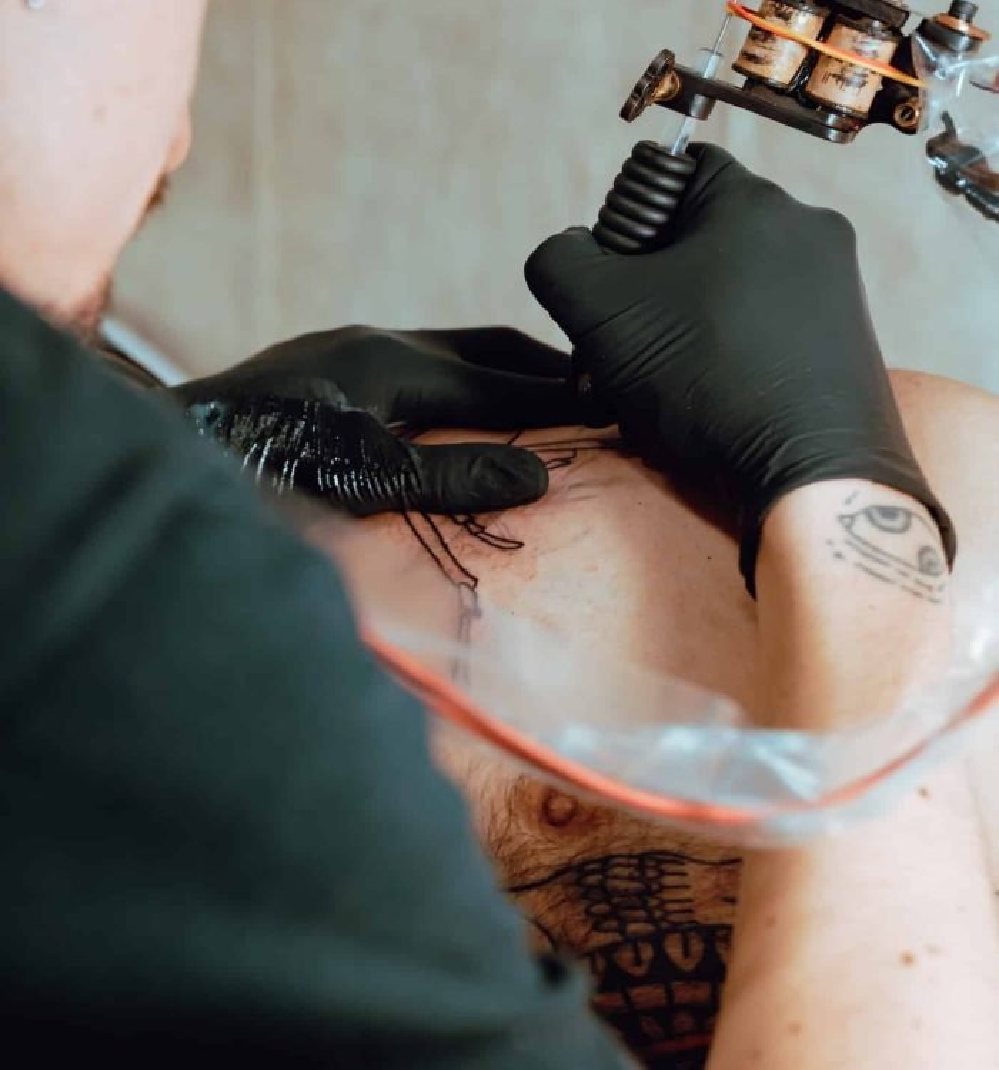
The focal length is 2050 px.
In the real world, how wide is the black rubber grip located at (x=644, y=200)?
I'd say 22 millimetres.
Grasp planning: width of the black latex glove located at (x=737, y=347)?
Somewhere near 98 millimetres.
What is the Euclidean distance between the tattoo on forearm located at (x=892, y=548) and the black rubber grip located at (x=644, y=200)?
It comes to 151 millimetres.
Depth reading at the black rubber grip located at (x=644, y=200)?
677 millimetres.
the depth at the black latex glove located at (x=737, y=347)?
It's roughly 645 millimetres from the lens.
